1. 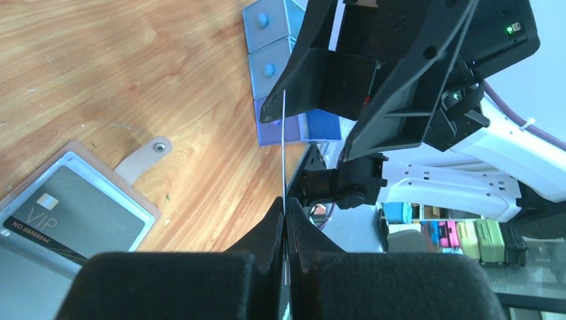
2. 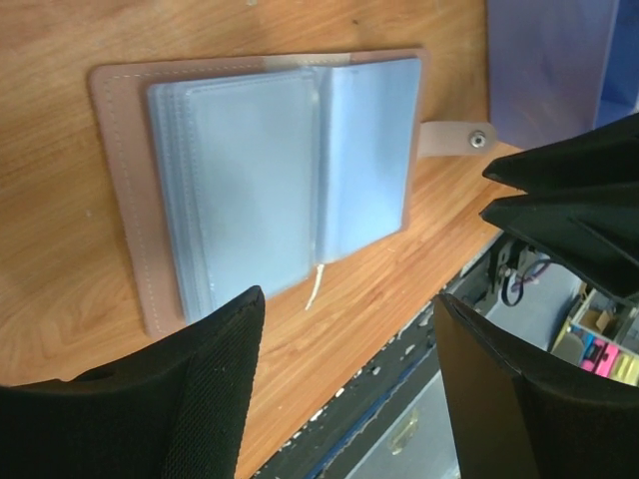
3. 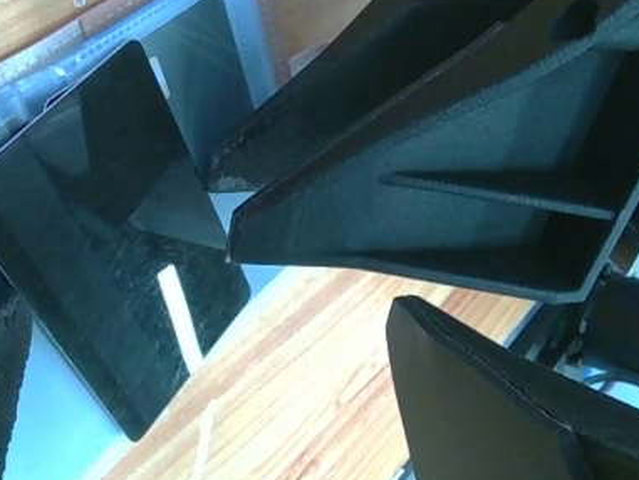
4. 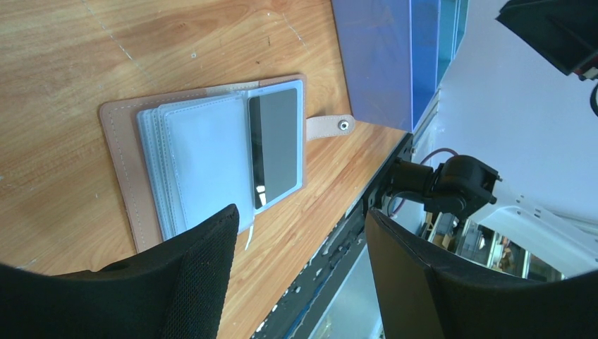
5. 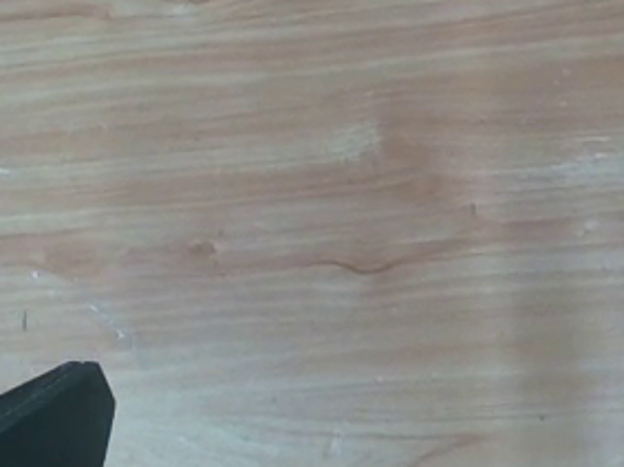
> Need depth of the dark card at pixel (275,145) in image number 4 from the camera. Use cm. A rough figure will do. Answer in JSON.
{"result_cm": 23}
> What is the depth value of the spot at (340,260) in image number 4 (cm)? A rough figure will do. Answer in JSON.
{"result_cm": 43}
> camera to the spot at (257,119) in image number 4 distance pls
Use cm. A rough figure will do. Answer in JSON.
{"result_cm": 21}
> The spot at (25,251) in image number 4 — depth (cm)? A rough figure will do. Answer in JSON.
{"result_cm": 13}
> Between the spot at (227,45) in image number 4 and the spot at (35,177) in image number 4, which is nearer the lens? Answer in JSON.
{"result": "spot at (35,177) in image number 4"}
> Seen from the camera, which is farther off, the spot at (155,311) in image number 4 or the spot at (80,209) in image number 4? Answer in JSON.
{"result": "spot at (80,209) in image number 4"}
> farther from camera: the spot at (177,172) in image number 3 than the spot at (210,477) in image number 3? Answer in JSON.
{"result": false}
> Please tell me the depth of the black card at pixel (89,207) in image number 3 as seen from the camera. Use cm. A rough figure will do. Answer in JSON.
{"result_cm": 16}
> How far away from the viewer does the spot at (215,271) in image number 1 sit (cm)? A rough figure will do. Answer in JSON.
{"result_cm": 3}
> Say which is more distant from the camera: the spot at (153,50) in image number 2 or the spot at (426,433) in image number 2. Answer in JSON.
{"result": "spot at (426,433) in image number 2"}
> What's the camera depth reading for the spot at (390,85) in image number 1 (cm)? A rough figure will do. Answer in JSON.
{"result_cm": 17}
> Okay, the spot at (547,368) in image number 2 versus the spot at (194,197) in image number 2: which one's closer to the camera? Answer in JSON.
{"result": "spot at (547,368) in image number 2"}
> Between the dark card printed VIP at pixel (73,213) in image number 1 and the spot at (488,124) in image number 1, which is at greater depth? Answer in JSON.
{"result": "spot at (488,124) in image number 1"}
